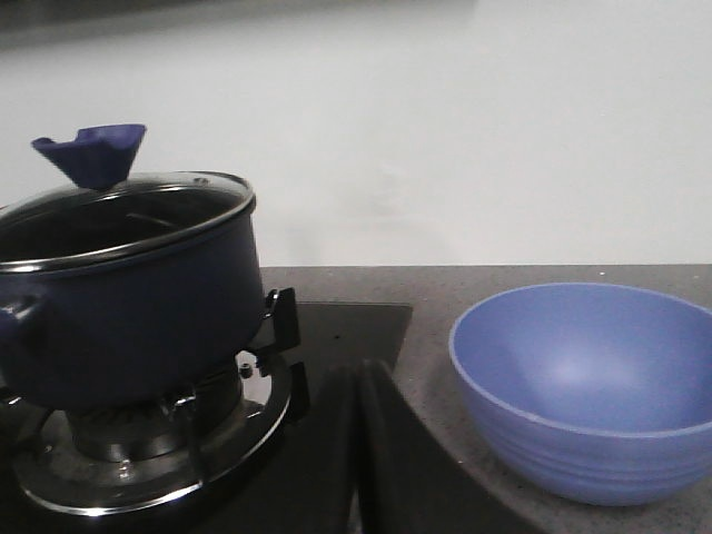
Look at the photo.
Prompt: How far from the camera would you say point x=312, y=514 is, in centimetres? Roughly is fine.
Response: 6cm

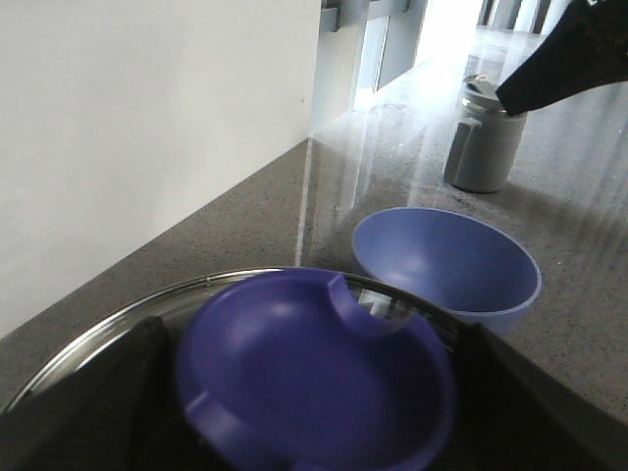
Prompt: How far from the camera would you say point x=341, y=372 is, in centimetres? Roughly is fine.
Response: 11cm

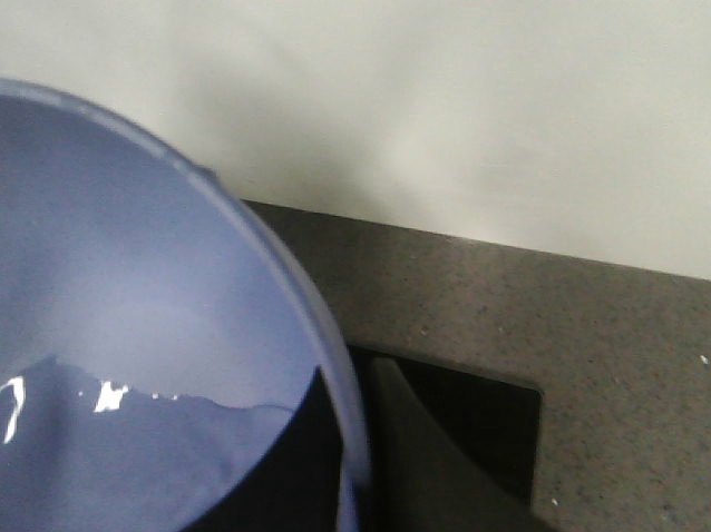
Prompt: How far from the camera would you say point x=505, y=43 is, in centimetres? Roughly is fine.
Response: 29cm

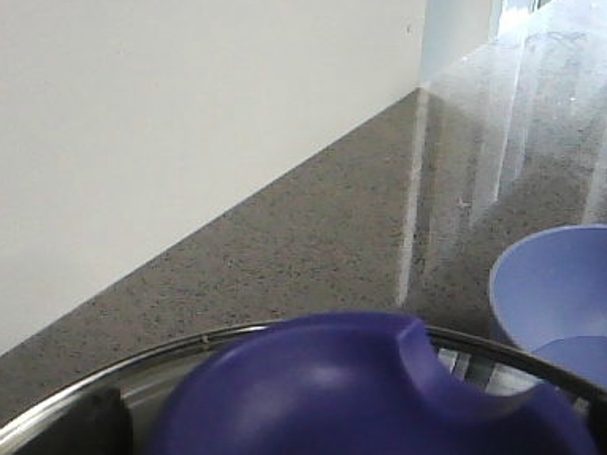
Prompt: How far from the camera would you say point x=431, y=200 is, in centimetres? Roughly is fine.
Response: 56cm

